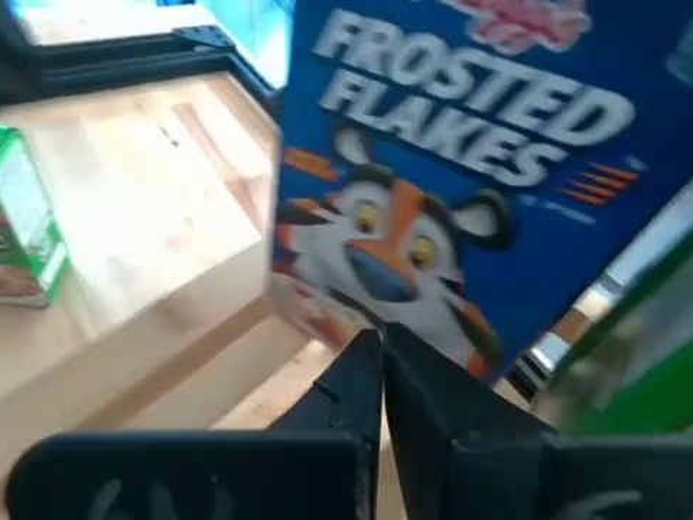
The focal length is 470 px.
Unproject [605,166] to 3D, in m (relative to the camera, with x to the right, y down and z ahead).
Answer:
(0.041, -0.015, 0.074)

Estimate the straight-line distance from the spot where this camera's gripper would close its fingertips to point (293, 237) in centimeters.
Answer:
3.6

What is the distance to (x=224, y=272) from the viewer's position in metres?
0.164

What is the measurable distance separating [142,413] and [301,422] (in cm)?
8.6

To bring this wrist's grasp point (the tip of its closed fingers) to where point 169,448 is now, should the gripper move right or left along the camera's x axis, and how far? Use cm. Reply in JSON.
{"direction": "left", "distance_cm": 2.2}

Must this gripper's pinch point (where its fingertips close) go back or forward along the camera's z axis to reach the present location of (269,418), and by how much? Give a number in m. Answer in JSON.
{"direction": "forward", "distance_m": 0.192}

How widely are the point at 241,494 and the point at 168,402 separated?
0.347 ft

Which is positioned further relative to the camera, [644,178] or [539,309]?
[539,309]

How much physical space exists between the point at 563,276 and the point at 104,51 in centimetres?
59.0

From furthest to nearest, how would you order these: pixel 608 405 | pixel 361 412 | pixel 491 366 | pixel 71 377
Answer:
pixel 71 377, pixel 491 366, pixel 608 405, pixel 361 412

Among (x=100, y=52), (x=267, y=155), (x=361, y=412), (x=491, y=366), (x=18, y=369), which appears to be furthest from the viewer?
(x=100, y=52)

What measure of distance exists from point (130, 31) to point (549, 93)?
2.064ft

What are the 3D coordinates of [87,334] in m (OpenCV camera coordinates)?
(-0.178, 0.051, 0.317)

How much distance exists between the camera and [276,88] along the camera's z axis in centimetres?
53.6

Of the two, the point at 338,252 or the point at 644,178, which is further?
the point at 338,252

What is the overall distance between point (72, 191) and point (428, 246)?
39.8 cm

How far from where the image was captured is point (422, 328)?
113 mm

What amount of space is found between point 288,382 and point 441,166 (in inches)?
10.17

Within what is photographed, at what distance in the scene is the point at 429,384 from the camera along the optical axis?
7.2cm

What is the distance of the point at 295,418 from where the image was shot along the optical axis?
0.205 feet

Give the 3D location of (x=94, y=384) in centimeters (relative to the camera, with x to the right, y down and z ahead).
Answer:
(-7.1, 3.5, 13.0)

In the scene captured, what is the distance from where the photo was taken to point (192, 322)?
148 mm

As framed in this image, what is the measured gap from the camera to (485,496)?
4.8 cm

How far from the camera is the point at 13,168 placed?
26.0cm

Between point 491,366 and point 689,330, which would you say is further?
point 491,366

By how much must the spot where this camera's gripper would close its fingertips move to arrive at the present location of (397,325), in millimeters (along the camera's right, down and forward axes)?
(2, -4, -7)

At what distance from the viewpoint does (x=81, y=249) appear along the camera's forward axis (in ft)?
1.192
